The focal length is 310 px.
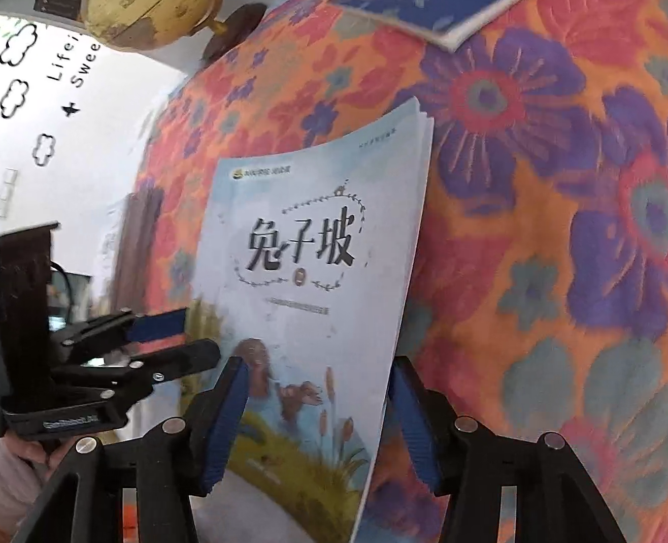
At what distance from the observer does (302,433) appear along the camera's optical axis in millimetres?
134

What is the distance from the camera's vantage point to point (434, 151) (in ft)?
0.374

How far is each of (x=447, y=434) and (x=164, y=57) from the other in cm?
74.4

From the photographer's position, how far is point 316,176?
15.3cm

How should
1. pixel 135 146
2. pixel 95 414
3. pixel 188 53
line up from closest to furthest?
pixel 95 414 → pixel 188 53 → pixel 135 146

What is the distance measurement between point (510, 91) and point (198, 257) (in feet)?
0.702

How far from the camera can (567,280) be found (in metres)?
0.076

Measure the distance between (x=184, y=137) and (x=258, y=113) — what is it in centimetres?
15.3

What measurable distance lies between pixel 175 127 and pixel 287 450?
0.380 m

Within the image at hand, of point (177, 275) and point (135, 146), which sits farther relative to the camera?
point (135, 146)

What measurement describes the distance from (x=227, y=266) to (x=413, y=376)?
134 millimetres

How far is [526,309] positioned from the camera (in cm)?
8.6

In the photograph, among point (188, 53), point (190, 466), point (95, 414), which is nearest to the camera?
point (190, 466)

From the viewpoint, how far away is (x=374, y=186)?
0.128 m

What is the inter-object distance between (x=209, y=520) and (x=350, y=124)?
28.5 cm

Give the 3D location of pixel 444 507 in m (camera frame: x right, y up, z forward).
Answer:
(0.045, -0.091, 0.091)

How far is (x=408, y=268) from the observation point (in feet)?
0.363

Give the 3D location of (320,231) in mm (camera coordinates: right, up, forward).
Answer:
(-6, 19, 146)

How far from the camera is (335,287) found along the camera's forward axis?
5.28 inches

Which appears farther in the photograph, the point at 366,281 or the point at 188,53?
the point at 188,53

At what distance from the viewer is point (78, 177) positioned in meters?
1.122

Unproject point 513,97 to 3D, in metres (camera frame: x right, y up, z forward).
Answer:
(0.071, 0.068, 0.093)
